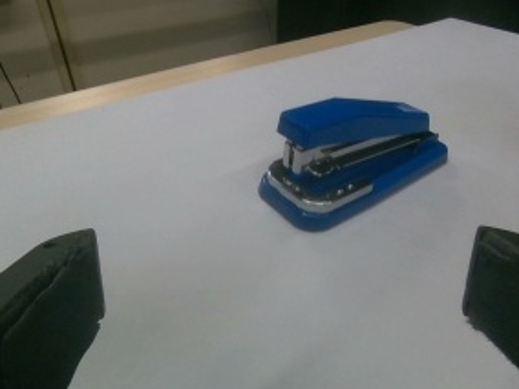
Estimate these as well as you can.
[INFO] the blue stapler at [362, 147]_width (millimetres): 68
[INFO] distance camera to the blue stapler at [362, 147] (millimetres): 241
